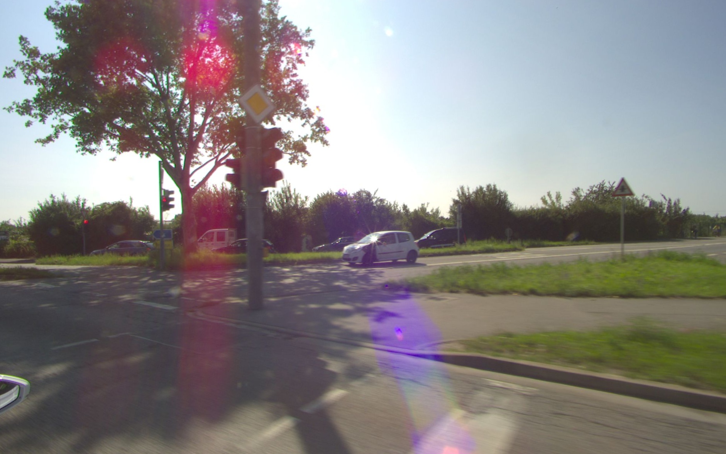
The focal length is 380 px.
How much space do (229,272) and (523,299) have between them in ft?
33.9

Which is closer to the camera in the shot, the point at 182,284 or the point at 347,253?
the point at 182,284

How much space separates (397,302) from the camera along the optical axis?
822 cm

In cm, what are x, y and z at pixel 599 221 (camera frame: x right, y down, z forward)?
(2664, -60, 4256)

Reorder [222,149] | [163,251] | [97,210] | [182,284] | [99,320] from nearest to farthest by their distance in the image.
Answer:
[99,320], [182,284], [163,251], [222,149], [97,210]

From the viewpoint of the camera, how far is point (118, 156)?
75.0 feet

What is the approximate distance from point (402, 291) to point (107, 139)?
69.4ft

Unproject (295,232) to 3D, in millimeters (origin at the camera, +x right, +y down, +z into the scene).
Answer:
(-6224, 465, 35098)

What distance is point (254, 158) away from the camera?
25.2ft

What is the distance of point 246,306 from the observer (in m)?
7.98

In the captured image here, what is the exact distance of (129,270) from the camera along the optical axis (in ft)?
48.8

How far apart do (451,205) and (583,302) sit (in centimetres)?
3575

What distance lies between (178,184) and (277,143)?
47.8 feet

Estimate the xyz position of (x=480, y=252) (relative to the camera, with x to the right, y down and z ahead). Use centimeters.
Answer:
(732, 153, 2356)

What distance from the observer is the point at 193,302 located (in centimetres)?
841

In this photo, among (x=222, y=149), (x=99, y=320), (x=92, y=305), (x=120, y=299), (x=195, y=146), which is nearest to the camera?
(x=99, y=320)

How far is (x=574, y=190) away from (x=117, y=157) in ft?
148

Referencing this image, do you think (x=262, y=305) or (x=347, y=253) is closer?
(x=262, y=305)

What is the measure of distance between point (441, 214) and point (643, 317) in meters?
41.5

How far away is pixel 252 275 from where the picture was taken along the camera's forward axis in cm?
766

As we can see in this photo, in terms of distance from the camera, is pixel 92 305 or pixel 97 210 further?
pixel 97 210

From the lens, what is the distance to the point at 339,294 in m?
9.40

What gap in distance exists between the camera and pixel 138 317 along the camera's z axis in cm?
698
